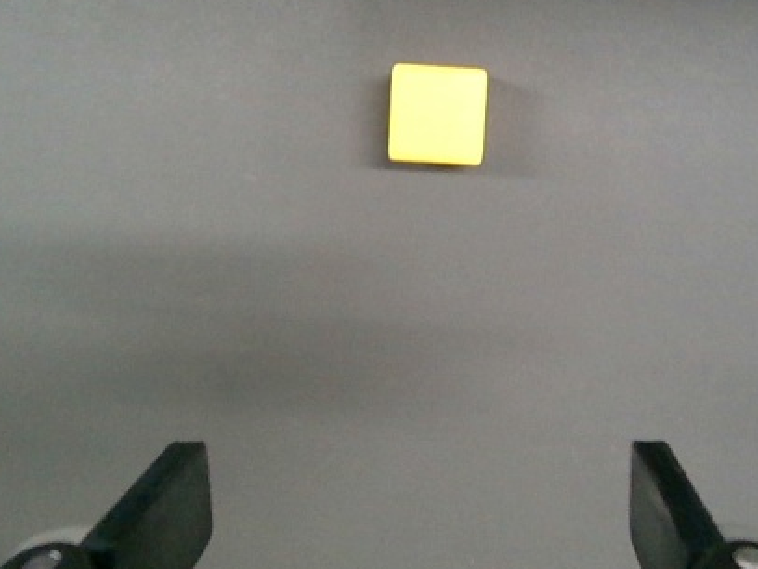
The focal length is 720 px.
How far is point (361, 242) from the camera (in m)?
0.439
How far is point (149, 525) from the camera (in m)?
0.123
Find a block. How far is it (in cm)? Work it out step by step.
Pixel: (437, 99)
Edge pixels: (435, 162), (440, 65)
Size in pixels = √((440 - 435)² + (162 - 65)²) = 97 px
Physical size ≈ 5.0 cm
Depth = focal length · physical size / size in pixels = 720 · 5.0 / 97 = 37.1 cm
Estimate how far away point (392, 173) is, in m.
0.432
